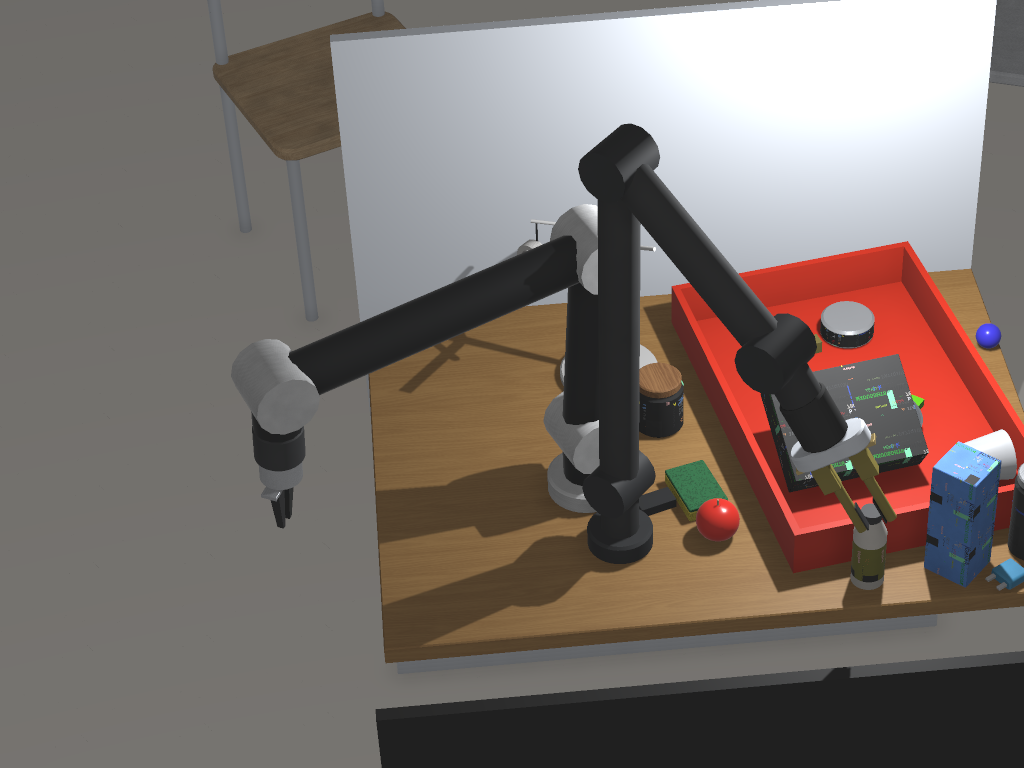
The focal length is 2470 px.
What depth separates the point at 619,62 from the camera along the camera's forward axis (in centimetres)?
380.0

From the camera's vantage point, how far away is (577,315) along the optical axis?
3.460m

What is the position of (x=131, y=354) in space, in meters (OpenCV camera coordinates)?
(-0.832, -0.064, 5.395)

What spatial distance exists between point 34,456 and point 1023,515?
2395 mm

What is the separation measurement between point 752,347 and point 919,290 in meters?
0.950

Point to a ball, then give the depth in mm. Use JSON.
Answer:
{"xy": [988, 335], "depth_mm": 3880}

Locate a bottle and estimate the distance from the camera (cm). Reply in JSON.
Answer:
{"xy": [869, 551], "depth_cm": 346.2}

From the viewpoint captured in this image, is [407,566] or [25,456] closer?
[407,566]

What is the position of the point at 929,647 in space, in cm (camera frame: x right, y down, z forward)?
(78.2, 49.4, 462.5)

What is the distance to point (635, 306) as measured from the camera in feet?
10.805

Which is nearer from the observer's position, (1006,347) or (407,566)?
(407,566)

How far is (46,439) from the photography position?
204.36 inches

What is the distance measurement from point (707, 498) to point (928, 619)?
1167 mm

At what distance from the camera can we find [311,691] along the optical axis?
181.44 inches

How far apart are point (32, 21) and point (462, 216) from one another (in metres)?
2.854

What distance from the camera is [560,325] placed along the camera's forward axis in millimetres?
3998

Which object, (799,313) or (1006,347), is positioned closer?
(799,313)

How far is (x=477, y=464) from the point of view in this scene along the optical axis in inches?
147.66

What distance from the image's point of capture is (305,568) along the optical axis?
486.0 centimetres
